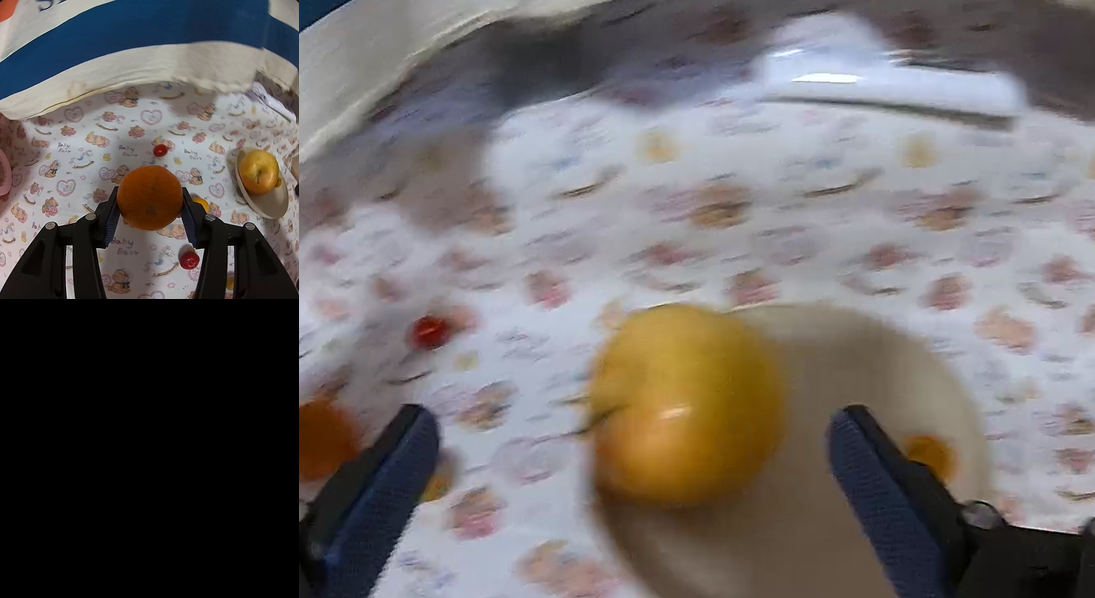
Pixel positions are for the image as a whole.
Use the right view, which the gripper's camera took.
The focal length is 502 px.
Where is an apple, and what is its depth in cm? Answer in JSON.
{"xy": [689, 407], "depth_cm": 17.4}
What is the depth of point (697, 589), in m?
0.178
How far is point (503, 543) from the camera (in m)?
0.210
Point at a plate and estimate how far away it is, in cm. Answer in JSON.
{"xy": [798, 574], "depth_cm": 17.7}
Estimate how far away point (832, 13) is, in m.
0.292
